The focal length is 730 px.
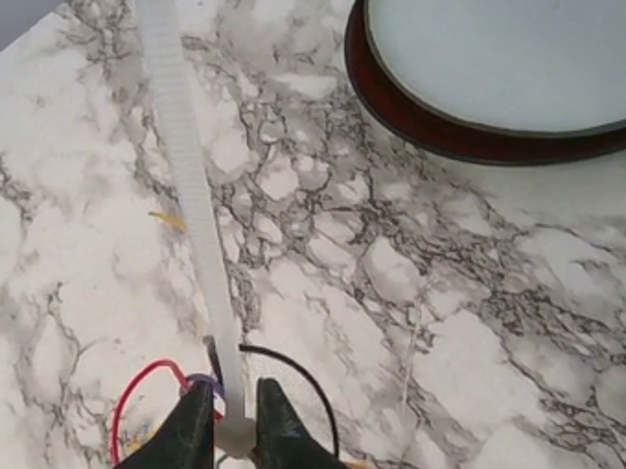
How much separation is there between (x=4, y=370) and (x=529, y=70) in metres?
0.33

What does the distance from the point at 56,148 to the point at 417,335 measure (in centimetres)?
28.9

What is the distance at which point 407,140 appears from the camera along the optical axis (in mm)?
374

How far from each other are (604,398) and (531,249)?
3.10 inches

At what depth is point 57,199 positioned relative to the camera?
1.519 feet

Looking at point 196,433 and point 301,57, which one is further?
point 301,57

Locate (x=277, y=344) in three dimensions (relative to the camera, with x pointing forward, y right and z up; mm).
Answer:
(362, -18, -56)

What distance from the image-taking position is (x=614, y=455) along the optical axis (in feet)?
0.96

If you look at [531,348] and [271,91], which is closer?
[531,348]

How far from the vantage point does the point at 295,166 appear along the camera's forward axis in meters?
0.42

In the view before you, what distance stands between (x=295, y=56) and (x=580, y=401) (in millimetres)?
274

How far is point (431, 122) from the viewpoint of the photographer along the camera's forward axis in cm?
37.7

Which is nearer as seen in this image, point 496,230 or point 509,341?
point 509,341

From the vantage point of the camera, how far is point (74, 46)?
0.55 meters

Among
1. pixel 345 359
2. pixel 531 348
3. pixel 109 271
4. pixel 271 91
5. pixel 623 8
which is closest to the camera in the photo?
pixel 531 348

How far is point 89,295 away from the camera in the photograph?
1.356 feet

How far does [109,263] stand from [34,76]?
0.663 feet

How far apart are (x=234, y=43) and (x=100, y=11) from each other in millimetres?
135

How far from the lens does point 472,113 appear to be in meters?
0.38

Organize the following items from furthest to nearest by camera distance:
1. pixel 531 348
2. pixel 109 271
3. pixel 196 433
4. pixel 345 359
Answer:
pixel 109 271 > pixel 345 359 > pixel 531 348 > pixel 196 433

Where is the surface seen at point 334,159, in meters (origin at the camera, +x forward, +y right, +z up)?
(0.416, 0.011, 0.042)

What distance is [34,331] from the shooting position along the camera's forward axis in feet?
1.35

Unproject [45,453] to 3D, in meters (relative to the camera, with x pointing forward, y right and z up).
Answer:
(0.363, -0.142, -0.116)
